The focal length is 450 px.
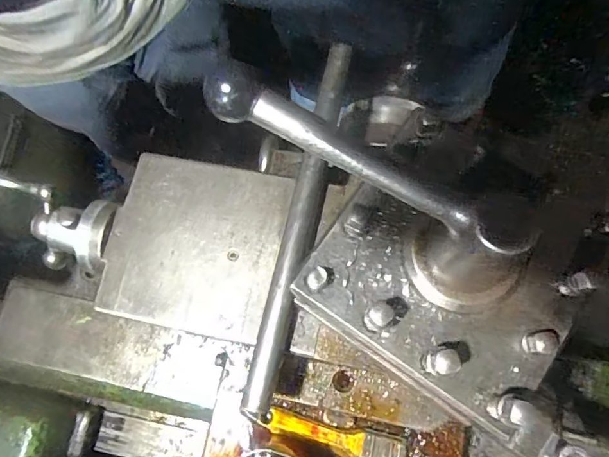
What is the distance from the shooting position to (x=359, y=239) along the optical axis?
25.9 centimetres

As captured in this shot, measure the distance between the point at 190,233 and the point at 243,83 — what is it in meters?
0.203

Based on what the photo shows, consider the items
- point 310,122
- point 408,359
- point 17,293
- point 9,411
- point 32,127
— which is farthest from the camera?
point 32,127

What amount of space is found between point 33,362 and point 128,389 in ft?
0.337

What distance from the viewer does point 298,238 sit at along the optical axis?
342 millimetres

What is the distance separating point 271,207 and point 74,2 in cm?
34.6

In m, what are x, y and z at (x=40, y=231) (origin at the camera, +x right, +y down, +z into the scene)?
(-0.227, 0.003, 0.380)

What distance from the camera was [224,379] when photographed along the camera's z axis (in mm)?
390

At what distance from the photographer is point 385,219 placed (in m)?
0.261

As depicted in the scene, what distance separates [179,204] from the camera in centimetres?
36.9

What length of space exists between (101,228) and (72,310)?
0.511 feet

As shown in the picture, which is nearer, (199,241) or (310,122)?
(310,122)

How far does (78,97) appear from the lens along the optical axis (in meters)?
0.641

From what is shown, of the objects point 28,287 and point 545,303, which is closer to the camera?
point 545,303

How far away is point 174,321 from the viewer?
13.66 inches

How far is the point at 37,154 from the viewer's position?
1027 millimetres

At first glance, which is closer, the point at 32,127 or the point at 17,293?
the point at 17,293

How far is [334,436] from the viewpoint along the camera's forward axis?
1.197 feet

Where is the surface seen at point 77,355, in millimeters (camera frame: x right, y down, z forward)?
(-232, 130, 449)

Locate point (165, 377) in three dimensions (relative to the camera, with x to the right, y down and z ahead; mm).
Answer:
(-139, 149, 439)

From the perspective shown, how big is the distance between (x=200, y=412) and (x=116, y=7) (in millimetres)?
465

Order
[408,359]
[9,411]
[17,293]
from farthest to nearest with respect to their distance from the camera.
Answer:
1. [17,293]
2. [9,411]
3. [408,359]

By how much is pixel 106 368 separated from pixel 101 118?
1.330 feet
